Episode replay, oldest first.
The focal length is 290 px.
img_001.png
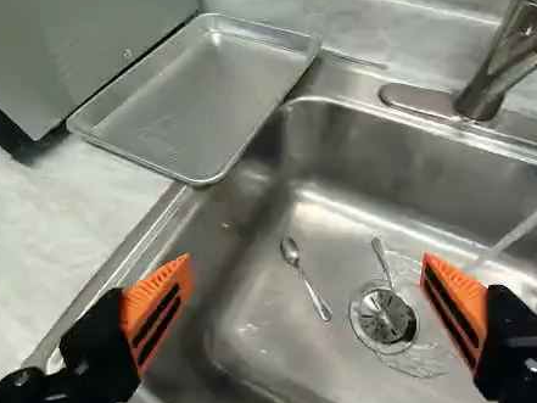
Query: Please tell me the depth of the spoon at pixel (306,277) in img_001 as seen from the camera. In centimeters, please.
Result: around 50.5 cm
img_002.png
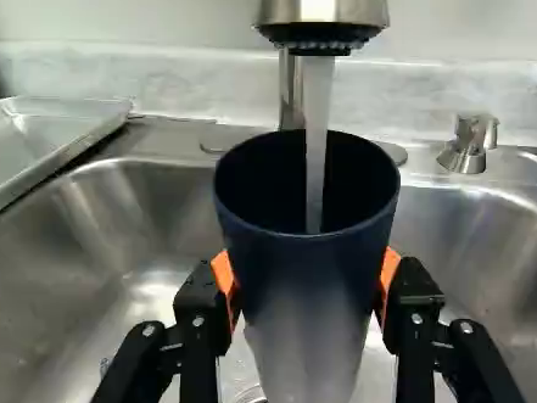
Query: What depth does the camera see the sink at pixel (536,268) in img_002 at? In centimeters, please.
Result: around 25.7 cm
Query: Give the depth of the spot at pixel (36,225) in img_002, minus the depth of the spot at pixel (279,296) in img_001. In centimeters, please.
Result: -16.6 cm
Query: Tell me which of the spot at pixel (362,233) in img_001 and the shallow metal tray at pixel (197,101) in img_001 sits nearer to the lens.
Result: the shallow metal tray at pixel (197,101) in img_001
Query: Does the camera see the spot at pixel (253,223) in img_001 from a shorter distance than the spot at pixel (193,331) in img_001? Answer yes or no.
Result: no
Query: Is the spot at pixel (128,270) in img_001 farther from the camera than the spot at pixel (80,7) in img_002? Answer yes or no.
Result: no
